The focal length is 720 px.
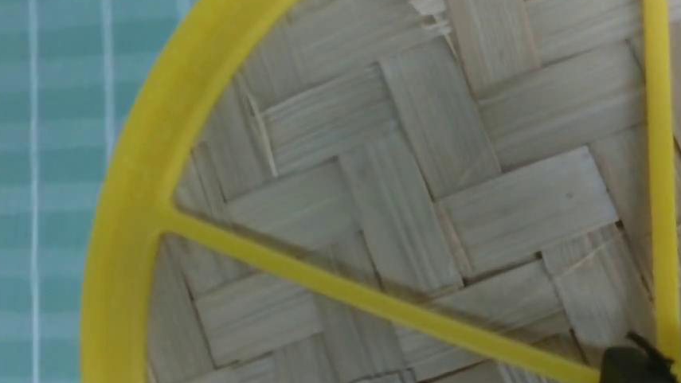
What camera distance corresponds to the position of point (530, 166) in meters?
0.132

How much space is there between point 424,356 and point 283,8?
0.240 feet

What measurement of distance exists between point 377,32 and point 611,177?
5.2 centimetres

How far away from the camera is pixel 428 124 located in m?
0.137

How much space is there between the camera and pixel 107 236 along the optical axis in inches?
5.68

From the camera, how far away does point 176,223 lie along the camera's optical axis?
144 millimetres

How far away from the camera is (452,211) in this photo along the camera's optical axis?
13.4cm

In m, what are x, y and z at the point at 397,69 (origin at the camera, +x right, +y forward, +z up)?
(0.011, 0.139, 0.023)

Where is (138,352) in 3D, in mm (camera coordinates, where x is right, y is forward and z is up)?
(-40, 146, -32)

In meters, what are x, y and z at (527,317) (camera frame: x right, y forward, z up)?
(0.034, 0.129, -0.023)

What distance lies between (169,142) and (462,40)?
0.197ft

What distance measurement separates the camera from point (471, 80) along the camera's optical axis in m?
0.136

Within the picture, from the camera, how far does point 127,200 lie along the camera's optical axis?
0.144 meters

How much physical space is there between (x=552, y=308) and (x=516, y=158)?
2.9cm

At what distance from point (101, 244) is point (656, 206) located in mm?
105

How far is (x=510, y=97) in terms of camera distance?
0.134 m

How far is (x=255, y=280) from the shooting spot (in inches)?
5.60

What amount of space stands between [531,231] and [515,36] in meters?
0.037
